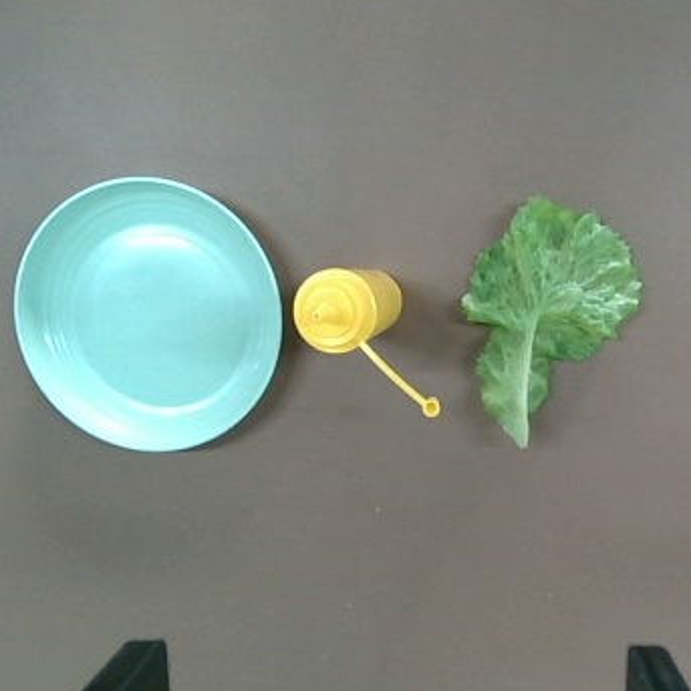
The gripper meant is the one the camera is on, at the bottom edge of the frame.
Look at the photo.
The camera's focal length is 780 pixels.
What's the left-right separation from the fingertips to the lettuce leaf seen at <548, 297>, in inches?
right: 3.1 inches
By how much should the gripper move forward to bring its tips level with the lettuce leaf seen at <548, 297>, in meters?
approximately 0.398 meters
